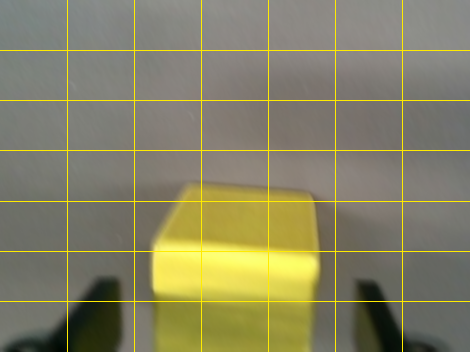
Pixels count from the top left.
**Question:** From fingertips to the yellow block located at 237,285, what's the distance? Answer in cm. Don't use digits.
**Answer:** Two centimetres

